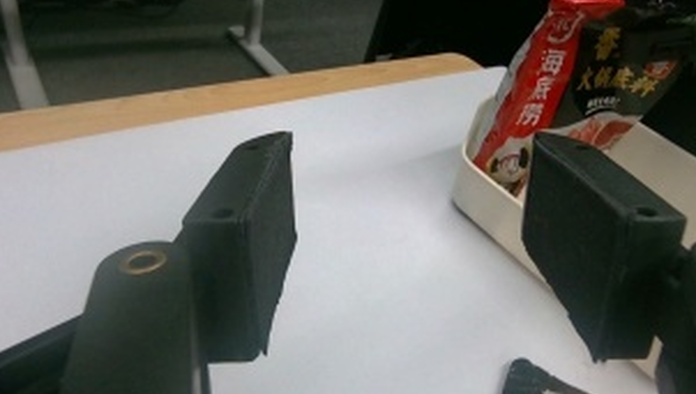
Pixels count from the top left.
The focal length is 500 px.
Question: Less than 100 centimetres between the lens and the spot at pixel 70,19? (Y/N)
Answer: N

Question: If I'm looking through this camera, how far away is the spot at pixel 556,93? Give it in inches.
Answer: 13.6 inches

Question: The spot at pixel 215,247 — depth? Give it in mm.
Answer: 77 millimetres

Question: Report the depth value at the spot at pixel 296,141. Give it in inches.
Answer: 17.4 inches

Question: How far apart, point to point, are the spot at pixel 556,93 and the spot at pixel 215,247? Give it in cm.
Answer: 32.6 centimetres

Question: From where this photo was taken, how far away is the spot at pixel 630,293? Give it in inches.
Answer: 3.0 inches

